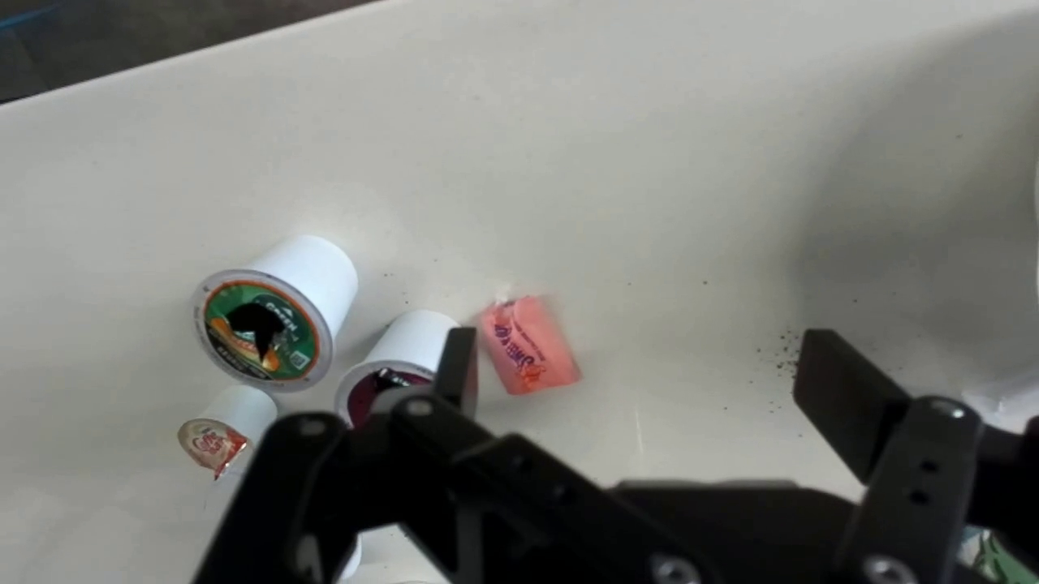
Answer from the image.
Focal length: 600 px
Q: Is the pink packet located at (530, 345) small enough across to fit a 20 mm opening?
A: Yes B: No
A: B
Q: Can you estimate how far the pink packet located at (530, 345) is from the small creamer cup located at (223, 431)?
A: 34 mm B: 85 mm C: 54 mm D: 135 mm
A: D
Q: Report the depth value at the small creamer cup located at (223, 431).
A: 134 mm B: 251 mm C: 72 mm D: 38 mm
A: B
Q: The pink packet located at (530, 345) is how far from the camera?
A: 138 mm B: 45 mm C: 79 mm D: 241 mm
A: D
